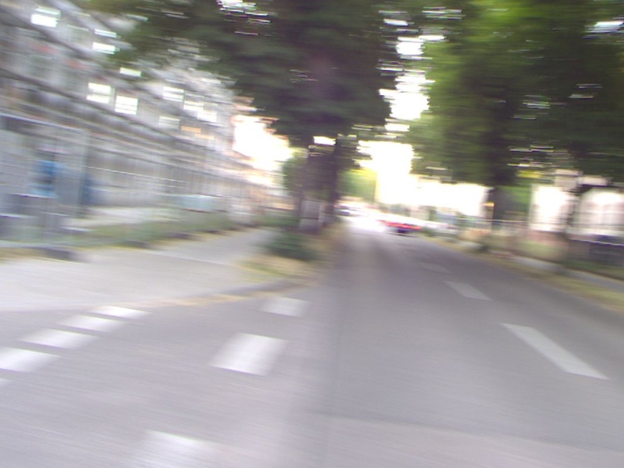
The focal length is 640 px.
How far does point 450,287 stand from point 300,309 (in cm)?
664

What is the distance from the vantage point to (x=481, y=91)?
27.8m

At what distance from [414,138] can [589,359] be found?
48.7 meters

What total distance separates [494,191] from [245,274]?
23179 millimetres

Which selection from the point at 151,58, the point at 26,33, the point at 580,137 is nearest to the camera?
the point at 151,58

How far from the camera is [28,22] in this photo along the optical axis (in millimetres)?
26253

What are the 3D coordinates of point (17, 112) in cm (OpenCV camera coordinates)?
(-1196, -476, 2600)

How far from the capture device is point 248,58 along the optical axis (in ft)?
47.0

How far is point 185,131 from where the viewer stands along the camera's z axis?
50818 mm

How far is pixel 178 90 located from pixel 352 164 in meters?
14.6

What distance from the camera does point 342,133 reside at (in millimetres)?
16221

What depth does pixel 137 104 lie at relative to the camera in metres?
39.5

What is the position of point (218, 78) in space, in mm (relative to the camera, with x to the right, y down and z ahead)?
(-2173, -3486, 14740)

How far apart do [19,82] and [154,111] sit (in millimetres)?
18634

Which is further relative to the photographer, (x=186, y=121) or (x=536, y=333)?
(x=186, y=121)

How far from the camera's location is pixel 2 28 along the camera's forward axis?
24806 millimetres

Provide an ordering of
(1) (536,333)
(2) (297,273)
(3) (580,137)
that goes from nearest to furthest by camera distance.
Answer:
1. (1) (536,333)
2. (2) (297,273)
3. (3) (580,137)

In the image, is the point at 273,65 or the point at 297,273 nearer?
the point at 297,273

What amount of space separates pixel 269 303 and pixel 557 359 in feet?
14.0

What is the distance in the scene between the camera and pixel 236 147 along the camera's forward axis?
71.3 meters

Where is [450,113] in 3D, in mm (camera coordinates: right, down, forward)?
(6394, -5351, 28815)

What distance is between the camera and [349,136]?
15.6 meters

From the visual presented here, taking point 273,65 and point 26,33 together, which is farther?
point 26,33
